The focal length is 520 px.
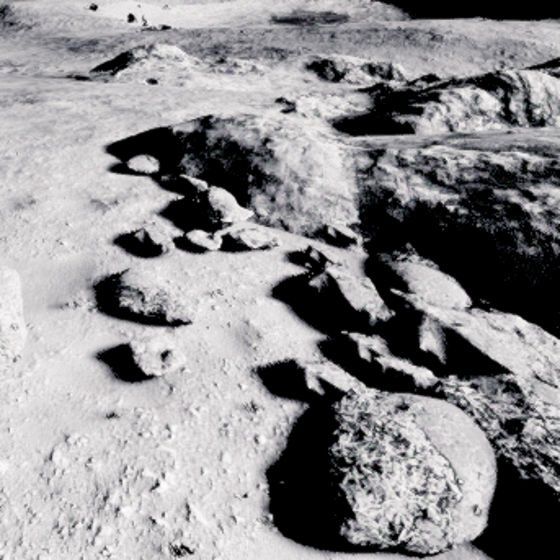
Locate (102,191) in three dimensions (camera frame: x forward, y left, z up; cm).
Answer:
(816, 291, 144)

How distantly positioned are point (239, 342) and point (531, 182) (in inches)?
266

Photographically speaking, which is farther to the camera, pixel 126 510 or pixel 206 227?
pixel 206 227

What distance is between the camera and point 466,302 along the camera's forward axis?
7.28 metres

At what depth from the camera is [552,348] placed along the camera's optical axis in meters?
6.30

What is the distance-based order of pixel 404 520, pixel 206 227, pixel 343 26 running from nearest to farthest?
pixel 404 520 < pixel 206 227 < pixel 343 26

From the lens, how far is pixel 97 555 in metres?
3.04

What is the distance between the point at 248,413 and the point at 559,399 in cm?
287

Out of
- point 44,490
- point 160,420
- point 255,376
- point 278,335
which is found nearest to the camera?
point 44,490

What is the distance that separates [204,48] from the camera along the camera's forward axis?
2263 inches

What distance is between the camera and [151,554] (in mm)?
3144

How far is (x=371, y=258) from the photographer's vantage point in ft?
27.2

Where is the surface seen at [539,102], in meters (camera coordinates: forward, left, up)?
(20.29, -9.51, 6.67)

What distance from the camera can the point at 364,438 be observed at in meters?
4.12

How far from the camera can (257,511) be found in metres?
3.61

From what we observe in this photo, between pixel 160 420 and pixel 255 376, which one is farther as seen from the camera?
pixel 255 376

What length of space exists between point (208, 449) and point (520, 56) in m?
48.3

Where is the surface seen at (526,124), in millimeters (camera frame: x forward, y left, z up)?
(19995, -8907, 5736)

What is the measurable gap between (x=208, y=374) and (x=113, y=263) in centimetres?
223

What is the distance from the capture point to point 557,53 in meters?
45.2

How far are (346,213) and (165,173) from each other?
3.35 m

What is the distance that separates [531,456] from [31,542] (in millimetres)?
3651
